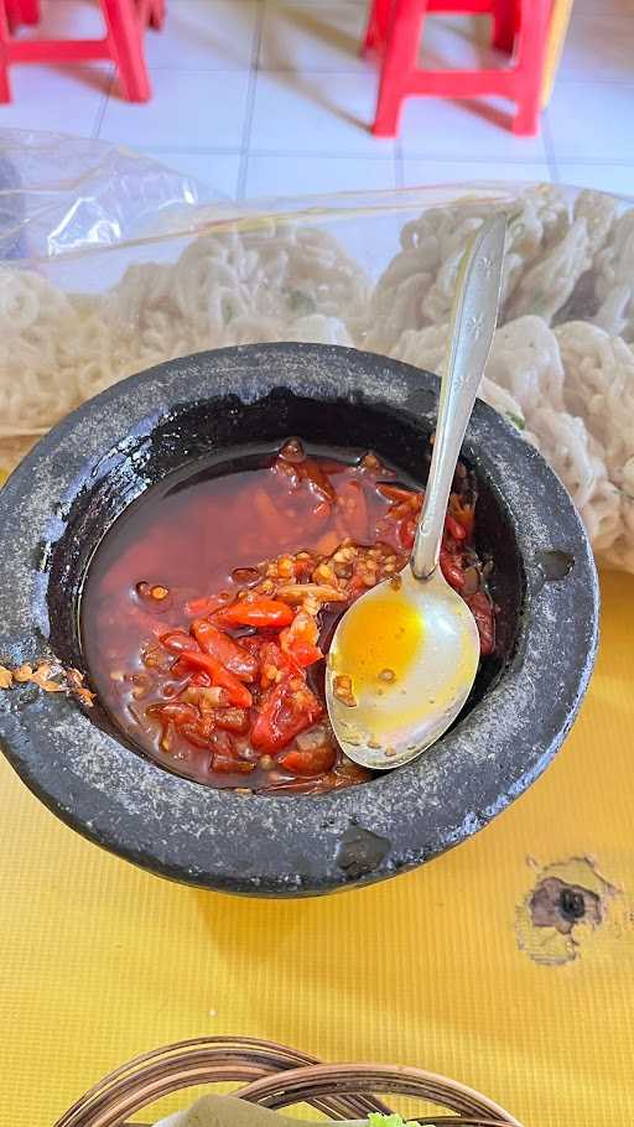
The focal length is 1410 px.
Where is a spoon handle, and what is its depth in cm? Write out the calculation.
Position in the image: (461, 379)
Endpoints: (421, 577), (495, 216)
Apparent size = √((495 - 421)² + (577 - 216)²) = 369 px
Actual size ≈ 9.9 cm
Depth = focal length × actual size / apparent size = 1410 × 9.9 / 369 = 37.8 cm
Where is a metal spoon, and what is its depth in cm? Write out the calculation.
Position in the image: (419, 606)
Endpoints: (378, 769), (500, 216)
Apparent size = √((500 - 378)² + (769 - 216)²) = 566 px
Actual size ≈ 15.1 cm
Depth = focal length × actual size / apparent size = 1410 × 15.1 / 566 = 37.6 cm
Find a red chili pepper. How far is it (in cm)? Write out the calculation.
Position in the image: (255, 613)
Endpoints: (214, 614), (291, 613)
Apparent size = √((291 - 214)² + (614 - 613)²) = 77 px
Actual size ≈ 2.1 cm
Depth = focal length × actual size / apparent size = 1410 × 2.1 / 77 = 38.5 cm
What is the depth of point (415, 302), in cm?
50.8
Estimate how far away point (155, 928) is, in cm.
39.9
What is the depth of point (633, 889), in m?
0.407
